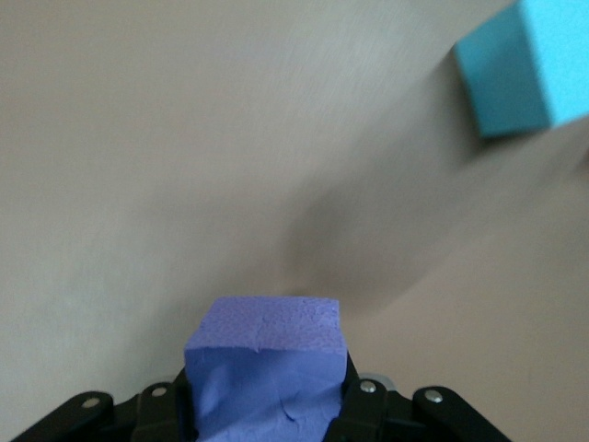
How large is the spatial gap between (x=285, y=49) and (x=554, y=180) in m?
0.19

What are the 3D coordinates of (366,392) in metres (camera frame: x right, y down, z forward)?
(0.022, 0.053, 0.111)

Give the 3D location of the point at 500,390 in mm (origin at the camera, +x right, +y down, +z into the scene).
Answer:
(147, 121, 254)

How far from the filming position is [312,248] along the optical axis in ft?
0.76

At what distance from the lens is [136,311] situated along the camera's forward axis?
0.24 m

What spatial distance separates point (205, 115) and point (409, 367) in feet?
0.71

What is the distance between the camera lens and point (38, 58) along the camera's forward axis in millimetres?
208

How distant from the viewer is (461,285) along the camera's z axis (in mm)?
239

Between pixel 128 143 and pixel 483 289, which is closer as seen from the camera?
pixel 128 143

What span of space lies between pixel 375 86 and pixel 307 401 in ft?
0.58

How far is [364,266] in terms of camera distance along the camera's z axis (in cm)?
23.5

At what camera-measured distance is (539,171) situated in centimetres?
22.6

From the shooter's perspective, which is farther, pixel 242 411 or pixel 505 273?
pixel 505 273

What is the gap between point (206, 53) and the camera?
21.0cm

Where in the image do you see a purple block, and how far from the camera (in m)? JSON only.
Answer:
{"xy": [265, 368], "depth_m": 0.115}

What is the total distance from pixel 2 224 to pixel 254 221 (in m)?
0.16

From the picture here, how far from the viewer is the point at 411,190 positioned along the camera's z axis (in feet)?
0.74

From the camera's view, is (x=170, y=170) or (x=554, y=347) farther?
(x=554, y=347)
